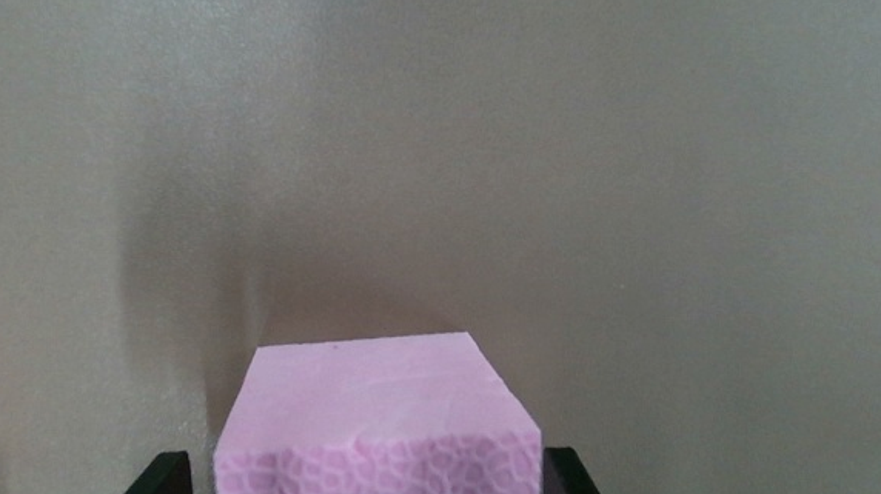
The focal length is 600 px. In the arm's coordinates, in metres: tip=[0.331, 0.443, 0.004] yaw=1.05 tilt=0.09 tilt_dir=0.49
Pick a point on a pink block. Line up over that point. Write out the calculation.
Pink block: at (378, 462)
Where the gripper would land: (367, 459)
Error right in the image ≈ 0.001 m
Error up in the image ≈ 0.028 m
Image right, in the arm's axes = (cos(yaw), sin(yaw)) = (cos(1.05), sin(1.05)) = (0.498, 0.867)
Image up, in the arm's axes = (-sin(yaw), cos(yaw)) = (-0.867, 0.498)
Move = error right × image right + error up × image up = 0.001 × (0.498, 0.867) + 0.028 × (-0.867, 0.498) = (-0.024, 0.015) m
New position = tip + move = (0.331, 0.443) + (-0.024, 0.015) = (0.307, 0.458) m
Distance to move = √((-0.024)² + 0.015²) = 0.028 m
Lined up to begin with (within 0.02 m)? 0.028 ≥ 0.02, so no
